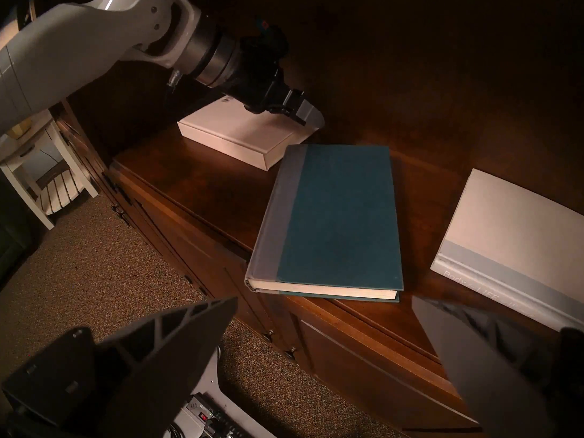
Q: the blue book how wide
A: 6.3 in.
